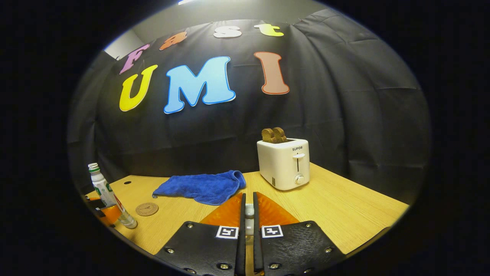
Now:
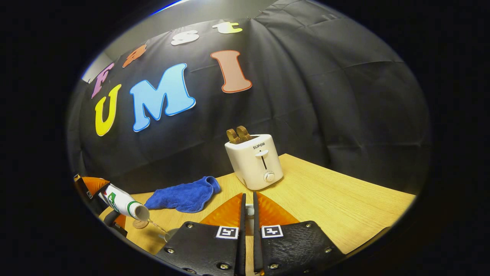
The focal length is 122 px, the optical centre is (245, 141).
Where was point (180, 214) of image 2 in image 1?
[199, 205]
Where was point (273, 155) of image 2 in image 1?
[306, 159]
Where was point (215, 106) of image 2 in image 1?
[252, 104]
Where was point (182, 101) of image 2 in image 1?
[222, 92]
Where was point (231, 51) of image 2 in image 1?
[274, 54]
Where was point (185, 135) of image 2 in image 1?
[218, 126]
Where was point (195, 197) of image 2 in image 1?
[218, 190]
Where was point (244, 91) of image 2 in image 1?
[281, 95]
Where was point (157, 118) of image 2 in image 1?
[193, 104]
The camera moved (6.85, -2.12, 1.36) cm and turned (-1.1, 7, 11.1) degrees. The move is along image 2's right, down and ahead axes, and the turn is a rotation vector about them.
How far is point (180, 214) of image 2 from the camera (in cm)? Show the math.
Same point in image 1: (199, 205)
Lens distortion: too large to triangulate
Estimated depth ≈ 26.3 cm
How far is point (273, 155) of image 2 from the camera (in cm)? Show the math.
Same point in image 1: (306, 159)
Lens distortion: too large to triangulate
Estimated depth ≈ 32.3 cm
